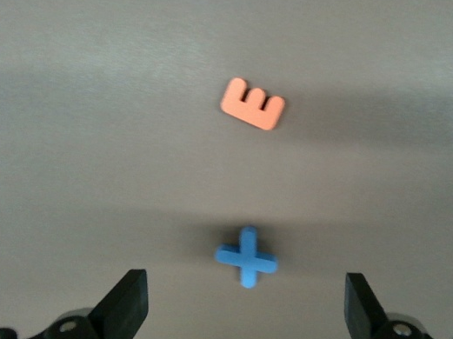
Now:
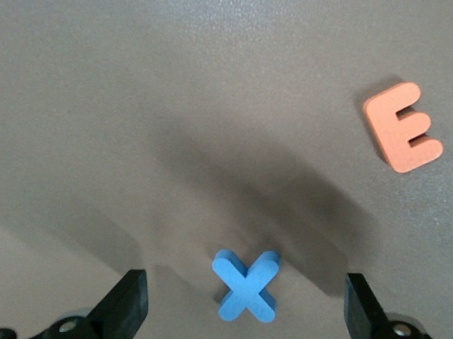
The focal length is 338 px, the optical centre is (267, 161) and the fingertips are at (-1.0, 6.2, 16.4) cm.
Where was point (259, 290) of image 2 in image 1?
[254, 255]
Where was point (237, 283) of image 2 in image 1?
[238, 260]
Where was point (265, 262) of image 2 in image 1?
[245, 235]
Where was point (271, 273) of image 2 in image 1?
[254, 239]
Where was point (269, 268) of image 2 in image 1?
[250, 237]
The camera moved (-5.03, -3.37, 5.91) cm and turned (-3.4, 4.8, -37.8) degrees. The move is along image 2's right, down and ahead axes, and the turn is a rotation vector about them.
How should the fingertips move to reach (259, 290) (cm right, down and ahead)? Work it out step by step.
Same point in image 1: (254, 255)
Lens distortion: small
With the camera's turn undone = (254, 255) rotated by (3.4, -4.8, 37.8) degrees = (179, 200)
Disparity in y = 200 - 290 = -90 px
Pixels from centre = 200 - 161 = 39 px
Depth = (focal length × move down - pixels from centre × move ahead) / disparity = (338 × (-3.37) - 39 × 5.91) / (-90) = (-1139.06 - 230.49) / (-90) = -1369.55 / (-90) = 15.2 cm
Right of the camera = (x - centre x) × depth / focal length = (259 - 267) × 15.2 / 338 = -0.4 cm
Down from the camera = (y - centre y) × depth / focal length = (290 - 161) × 15.2 / 338 = 5.8 cm
Offset = (right, down, depth) - fingertips = (-0.4, 5.8, 15.2) - (-1.0, 6.2, 16.4) = (0.6, -0.4, -1.2) cm
Is that point where the fingertips would close? yes
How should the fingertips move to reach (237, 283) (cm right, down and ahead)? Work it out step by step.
Same point in image 1: (238, 260)
Lens distortion: small
With the camera's turn undone = (238, 260) rotated by (3.4, -4.8, 37.8) degrees = (163, 194)
Disparity in y = 194 - 283 = -89 px
Pixels from centre = 194 - 161 = 33 px
Depth = (focal length × move down - pixels from centre × move ahead) / disparity = (338 × (-3.37) - 33 × 5.91) / (-89) = (-1139.06 - 195.03) / (-89) = -1334.09 / (-89) = 15.0 cm
Right of the camera = (x - centre x) × depth / focal length = (237 - 267) × 15.0 / 338 = -1.3 cm
Down from the camera = (y - centre y) × depth / focal length = (283 - 161) × 15.0 / 338 = 5.4 cm
Offset = (right, down, depth) - fingertips = (-1.3, 5.4, 15.0) - (-1.0, 6.2, 16.4) = (-0.3, -0.8, -1.4) cm
Is that point where the fingertips would close? yes
